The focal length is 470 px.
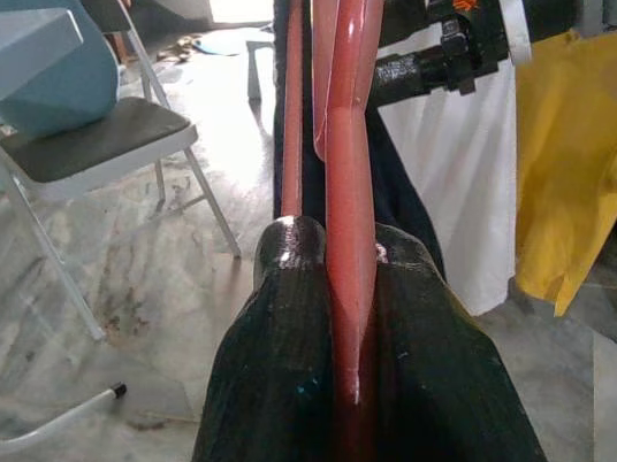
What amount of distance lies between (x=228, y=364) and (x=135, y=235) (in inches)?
53.26

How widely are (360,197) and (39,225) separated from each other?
1.072 m

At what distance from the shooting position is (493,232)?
0.775 metres

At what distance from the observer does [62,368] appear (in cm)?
99.6

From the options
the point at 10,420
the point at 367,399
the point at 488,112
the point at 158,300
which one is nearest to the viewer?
the point at 367,399

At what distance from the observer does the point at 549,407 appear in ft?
2.930

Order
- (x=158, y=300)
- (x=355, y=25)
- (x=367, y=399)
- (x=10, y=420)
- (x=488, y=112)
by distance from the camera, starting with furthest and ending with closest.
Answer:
(x=158, y=300) → (x=10, y=420) → (x=488, y=112) → (x=355, y=25) → (x=367, y=399)

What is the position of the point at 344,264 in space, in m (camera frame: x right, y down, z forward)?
(0.006, 0.005, 0.071)

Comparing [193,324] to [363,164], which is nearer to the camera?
[363,164]

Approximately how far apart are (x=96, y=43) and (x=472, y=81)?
1031 mm

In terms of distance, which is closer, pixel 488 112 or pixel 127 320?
pixel 488 112

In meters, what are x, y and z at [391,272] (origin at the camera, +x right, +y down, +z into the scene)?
(0.013, 0.007, 0.074)

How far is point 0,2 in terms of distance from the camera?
0.934m

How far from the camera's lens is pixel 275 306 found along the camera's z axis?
6.5 centimetres

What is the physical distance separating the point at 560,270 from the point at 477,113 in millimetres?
400

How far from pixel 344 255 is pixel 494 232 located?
0.764 metres

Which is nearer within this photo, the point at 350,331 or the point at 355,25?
the point at 350,331

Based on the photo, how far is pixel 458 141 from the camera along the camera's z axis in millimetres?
743

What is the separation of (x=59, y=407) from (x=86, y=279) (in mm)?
355

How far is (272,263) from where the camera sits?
0.076m

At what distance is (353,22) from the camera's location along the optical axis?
0.291 feet

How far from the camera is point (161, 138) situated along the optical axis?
0.991 meters

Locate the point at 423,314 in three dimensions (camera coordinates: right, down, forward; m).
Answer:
(0.016, 0.011, 0.064)
